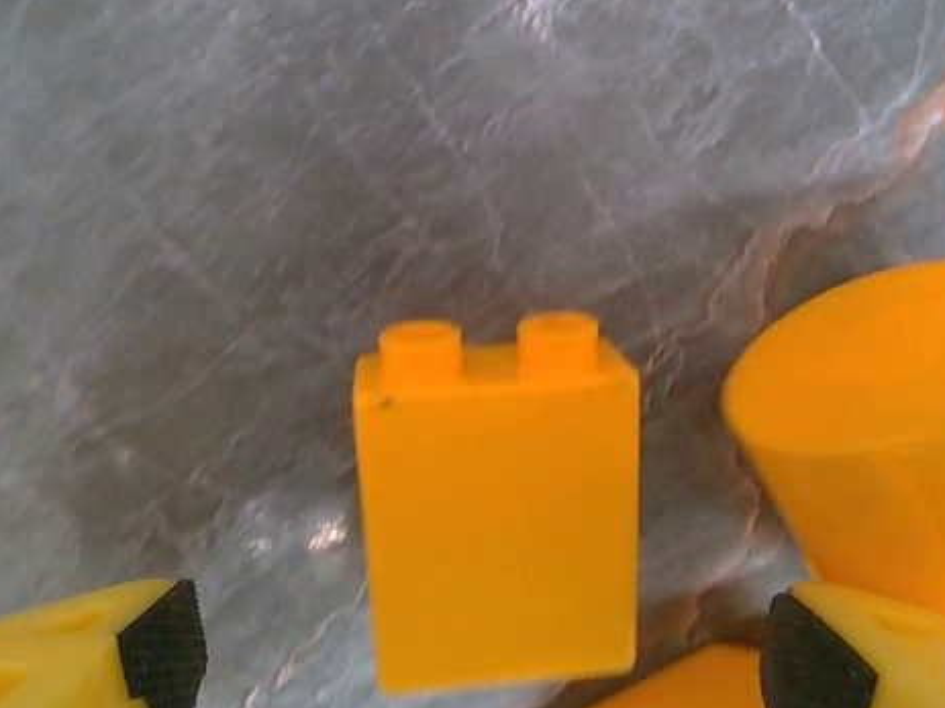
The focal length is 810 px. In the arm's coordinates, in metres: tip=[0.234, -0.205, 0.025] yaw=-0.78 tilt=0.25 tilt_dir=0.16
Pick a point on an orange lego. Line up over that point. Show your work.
Orange lego: at (499, 447)
Going straight down, the gripper lands at: (484, 619)
Gap right in the picture ≈ 0.002 m
Gap up in the picture ≈ 0.022 m
Picture right, in the arm's axes = (cos(yaw), sin(yaw)) = (cos(-0.78), sin(-0.78)) = (0.711, -0.703)
Picture up, in the arm's axes = (-sin(yaw), cos(yaw)) = (0.703, 0.711)
Move = gap right × picture right + gap up × picture up = 0.002 × (0.711, -0.703) + 0.022 × (0.703, 0.711) = (0.017, 0.014) m
Goal = tip + move = (0.234, -0.205) + (0.017, 0.014) = (0.251, -0.191) m
Length of the move = √(0.017² + 0.014²) = 0.022 m
Already lined up (within 0.02 m)? 0.022 ≥ 0.02, so no
